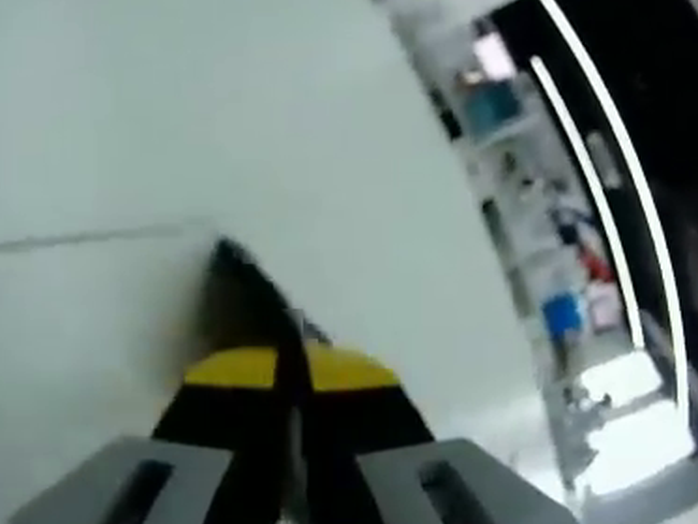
Out of the spot at (x=189, y=17) and the white counter at (x=12, y=77), which is closer in?
Answer: the white counter at (x=12, y=77)
What is the true 3D distance from the spot at (x=201, y=517) to the white counter at (x=12, y=77)?
Answer: 0.147 metres
Taking depth into account, what's the distance between the spot at (x=60, y=55) and the spot at (x=189, y=17)?
Answer: 0.113 metres
